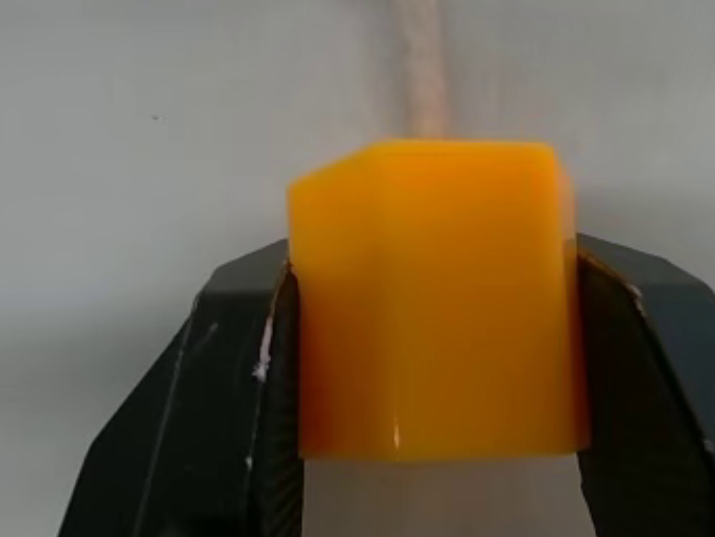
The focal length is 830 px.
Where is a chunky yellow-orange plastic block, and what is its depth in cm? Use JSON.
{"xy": [428, 242], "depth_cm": 7.7}
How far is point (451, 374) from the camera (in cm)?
7.4
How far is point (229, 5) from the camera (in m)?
0.11
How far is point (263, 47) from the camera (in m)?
0.11
